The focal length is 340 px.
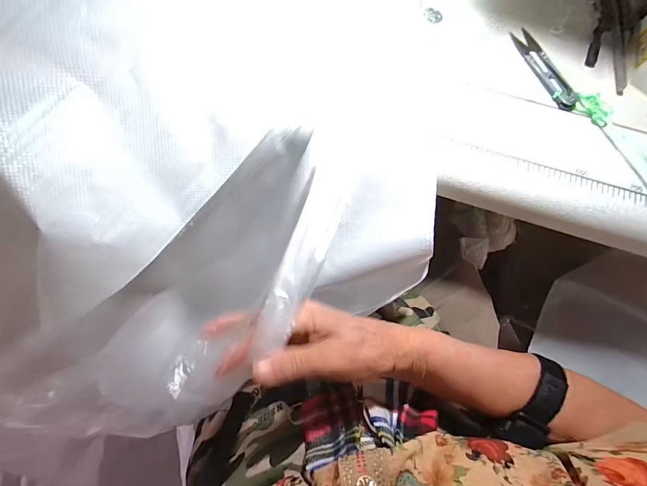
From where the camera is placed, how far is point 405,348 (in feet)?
0.854

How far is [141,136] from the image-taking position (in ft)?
0.978

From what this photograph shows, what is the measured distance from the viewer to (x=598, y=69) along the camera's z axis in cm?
34.1

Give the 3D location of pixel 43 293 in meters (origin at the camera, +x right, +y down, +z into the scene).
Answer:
(-0.247, 0.045, 0.302)

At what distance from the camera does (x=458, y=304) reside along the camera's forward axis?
1.492 feet

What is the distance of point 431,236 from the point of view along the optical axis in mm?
314

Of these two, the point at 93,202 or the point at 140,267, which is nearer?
the point at 93,202

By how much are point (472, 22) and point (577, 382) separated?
14.03 inches

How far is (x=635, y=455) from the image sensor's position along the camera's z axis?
0.224 metres

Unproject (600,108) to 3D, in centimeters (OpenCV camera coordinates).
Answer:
(26.4, -12.9, 32.6)

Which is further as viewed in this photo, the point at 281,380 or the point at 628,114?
the point at 628,114

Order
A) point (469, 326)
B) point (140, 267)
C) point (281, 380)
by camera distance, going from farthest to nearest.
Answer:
point (469, 326), point (140, 267), point (281, 380)

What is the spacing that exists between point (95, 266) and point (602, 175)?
0.457 meters

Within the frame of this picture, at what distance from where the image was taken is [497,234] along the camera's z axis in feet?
1.609

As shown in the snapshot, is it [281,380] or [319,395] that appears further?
[319,395]

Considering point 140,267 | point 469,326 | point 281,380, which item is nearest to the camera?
point 281,380

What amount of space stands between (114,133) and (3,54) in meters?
0.079

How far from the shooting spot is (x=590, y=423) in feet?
0.814

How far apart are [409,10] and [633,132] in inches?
9.86

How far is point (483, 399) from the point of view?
0.265 metres

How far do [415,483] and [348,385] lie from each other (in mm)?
113

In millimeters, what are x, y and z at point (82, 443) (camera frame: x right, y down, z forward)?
(-399, 332, 564)

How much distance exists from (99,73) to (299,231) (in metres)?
0.204
